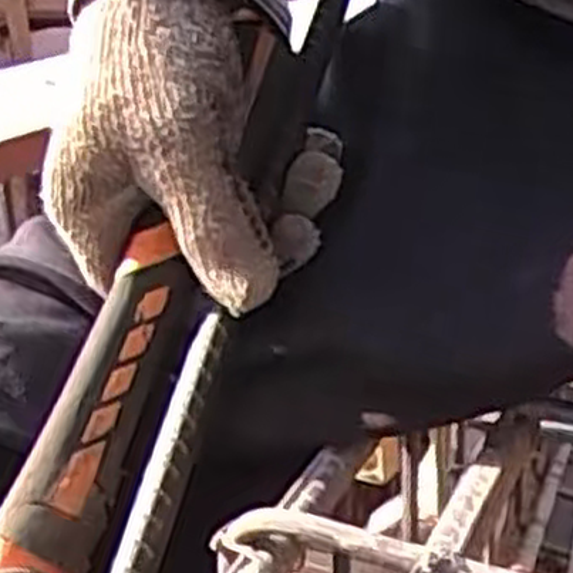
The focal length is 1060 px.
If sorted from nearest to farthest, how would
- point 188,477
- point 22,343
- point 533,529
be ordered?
point 188,477 → point 22,343 → point 533,529

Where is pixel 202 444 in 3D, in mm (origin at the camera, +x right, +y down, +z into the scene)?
(-28, 52, 346)

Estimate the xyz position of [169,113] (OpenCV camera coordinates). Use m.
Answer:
(-0.038, -0.057, 0.347)

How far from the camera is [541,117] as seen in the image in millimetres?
372

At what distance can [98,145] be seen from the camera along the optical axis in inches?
14.14

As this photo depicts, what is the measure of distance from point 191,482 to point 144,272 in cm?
7.7

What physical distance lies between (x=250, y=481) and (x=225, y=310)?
0.058 m

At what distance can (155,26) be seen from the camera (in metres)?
0.356

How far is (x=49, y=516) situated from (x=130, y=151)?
4.85 inches

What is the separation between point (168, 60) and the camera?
0.352 m

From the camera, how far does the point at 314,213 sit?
388 millimetres

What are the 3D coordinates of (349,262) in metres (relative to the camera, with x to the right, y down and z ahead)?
(0.022, -0.009, 0.380)

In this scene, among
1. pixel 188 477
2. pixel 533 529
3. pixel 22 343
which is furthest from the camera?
pixel 533 529

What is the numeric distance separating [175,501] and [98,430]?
0.121 ft

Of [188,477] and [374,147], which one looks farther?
[374,147]

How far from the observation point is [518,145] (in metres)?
0.370

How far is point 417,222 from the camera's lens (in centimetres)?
37.3

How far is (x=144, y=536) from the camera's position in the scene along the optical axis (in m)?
0.328

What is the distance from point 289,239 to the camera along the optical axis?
38.1 centimetres

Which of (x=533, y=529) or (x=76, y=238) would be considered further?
(x=533, y=529)

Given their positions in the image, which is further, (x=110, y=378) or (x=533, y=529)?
(x=533, y=529)

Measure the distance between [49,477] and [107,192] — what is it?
9.8 cm

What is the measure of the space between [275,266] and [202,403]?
5.2 cm
